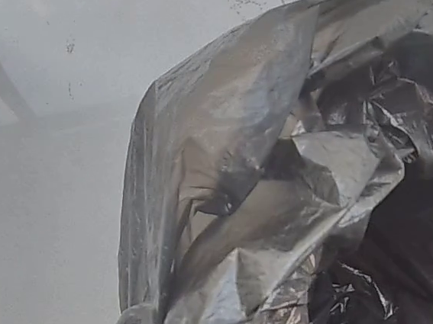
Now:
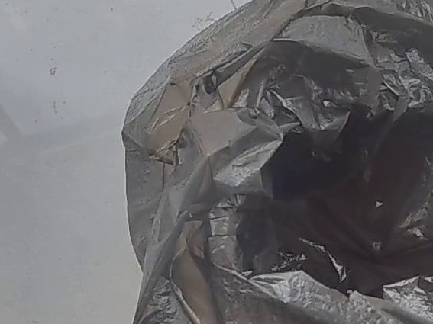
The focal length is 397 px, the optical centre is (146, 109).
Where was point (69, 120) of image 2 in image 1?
[87, 101]
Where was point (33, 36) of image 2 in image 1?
[52, 7]
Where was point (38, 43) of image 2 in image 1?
[58, 14]
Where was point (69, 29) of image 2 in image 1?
[93, 1]
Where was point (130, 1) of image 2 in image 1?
out of view
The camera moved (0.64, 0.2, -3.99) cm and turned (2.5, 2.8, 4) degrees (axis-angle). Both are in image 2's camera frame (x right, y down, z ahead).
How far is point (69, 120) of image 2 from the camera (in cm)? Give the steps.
Same point in image 1: (87, 101)
Lens distortion: small
With the camera's turn undone = (87, 101) rotated by (-2.5, -2.8, -4) degrees = (67, 123)
Parallax in y = 123 − 120 = 3 px, too small to triangulate
Depth ≈ 38.7 cm
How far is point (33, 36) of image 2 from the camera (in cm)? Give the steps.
Same point in image 1: (52, 7)
Lens distortion: small
With the camera's turn undone = (52, 7) rotated by (-2.5, -2.8, -4) degrees = (26, 32)
Parallax in x = 26 − 33 = -7 px, too small to triangulate
Depth ≈ 40.5 cm
